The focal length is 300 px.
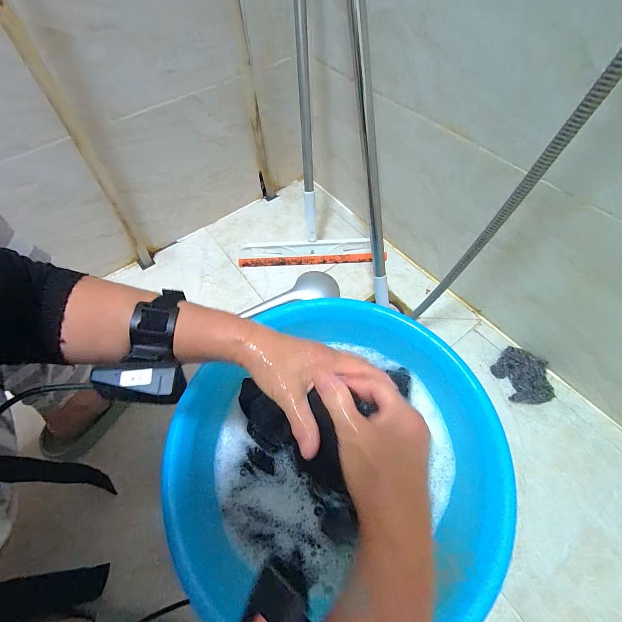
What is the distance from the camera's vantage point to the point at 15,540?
423mm

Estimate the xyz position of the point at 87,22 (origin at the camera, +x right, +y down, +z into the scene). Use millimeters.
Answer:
(-294, -380, 389)

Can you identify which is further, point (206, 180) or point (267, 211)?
point (267, 211)

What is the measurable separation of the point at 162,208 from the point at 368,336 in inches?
20.80

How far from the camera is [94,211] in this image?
566 mm

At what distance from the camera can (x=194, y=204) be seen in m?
0.690

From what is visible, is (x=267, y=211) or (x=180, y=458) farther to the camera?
(x=267, y=211)

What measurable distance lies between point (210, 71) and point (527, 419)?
0.826 m

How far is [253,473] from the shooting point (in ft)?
1.377

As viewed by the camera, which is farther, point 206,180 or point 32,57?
point 206,180

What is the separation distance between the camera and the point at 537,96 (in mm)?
346

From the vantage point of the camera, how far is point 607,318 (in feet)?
1.426

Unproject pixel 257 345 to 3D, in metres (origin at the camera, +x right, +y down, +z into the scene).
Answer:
(-0.049, 0.031, 0.270)

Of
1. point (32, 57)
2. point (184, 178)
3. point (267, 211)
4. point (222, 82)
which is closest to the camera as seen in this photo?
point (32, 57)

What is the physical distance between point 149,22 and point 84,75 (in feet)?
0.403

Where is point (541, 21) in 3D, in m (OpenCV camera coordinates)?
(0.246, -0.308, 0.315)

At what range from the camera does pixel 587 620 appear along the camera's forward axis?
0.376 meters

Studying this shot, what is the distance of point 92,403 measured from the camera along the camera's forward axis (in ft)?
1.514

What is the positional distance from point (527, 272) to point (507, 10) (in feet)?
1.128

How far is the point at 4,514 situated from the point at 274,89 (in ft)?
2.527

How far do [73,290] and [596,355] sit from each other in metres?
0.702

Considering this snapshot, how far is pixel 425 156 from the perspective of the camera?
49.1 cm

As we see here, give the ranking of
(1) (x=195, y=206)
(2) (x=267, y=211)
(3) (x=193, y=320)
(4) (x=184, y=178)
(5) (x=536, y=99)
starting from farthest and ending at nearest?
(2) (x=267, y=211), (1) (x=195, y=206), (4) (x=184, y=178), (5) (x=536, y=99), (3) (x=193, y=320)
